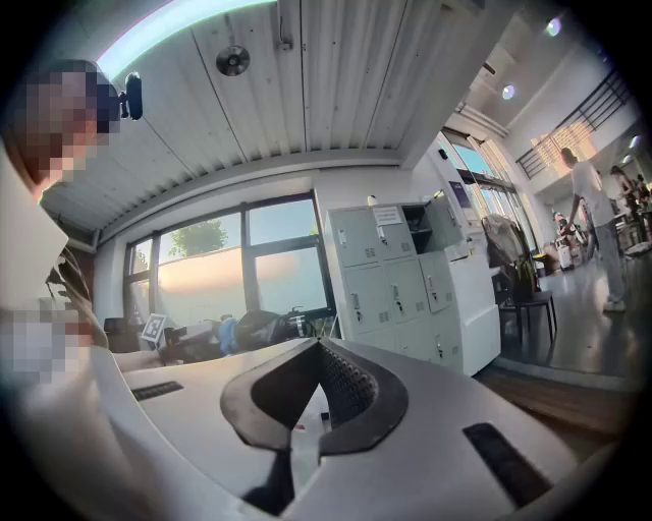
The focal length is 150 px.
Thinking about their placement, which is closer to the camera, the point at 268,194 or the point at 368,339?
the point at 368,339

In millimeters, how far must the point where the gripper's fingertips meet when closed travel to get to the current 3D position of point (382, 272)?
1025

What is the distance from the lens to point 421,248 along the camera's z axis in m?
1.402

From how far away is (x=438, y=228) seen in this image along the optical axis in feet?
3.575

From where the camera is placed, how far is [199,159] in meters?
1.300

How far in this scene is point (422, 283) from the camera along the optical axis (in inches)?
40.83

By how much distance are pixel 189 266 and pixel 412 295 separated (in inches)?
99.90

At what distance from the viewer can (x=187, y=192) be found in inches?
58.60

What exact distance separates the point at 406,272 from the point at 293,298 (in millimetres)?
1204

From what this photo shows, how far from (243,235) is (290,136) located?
1.289 metres

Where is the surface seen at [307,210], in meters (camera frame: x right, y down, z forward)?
(-0.229, -0.653, 1.940)

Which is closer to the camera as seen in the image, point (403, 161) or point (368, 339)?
point (368, 339)

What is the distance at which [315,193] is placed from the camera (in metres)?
1.812

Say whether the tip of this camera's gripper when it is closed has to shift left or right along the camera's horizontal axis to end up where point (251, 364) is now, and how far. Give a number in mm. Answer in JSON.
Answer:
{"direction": "left", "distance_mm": 30}

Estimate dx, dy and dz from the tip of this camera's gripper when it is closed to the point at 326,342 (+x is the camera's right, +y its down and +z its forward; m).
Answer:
(0.008, 0.004, -0.007)

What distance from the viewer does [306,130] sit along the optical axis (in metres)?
1.374

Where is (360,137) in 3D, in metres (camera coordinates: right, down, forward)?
(0.432, -1.499, 1.568)

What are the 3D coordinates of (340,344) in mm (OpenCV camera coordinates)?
(11, 57, 96)

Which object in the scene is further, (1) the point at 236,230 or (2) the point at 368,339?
(1) the point at 236,230

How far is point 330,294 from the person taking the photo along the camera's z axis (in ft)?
5.603

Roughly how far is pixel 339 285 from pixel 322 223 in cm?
79.8

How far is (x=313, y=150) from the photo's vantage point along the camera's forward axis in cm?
166.7

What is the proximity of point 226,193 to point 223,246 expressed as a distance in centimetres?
67.4

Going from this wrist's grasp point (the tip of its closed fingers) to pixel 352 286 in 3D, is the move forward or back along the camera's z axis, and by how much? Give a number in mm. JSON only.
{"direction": "forward", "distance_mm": 907}

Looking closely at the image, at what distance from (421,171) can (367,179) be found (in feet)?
3.109
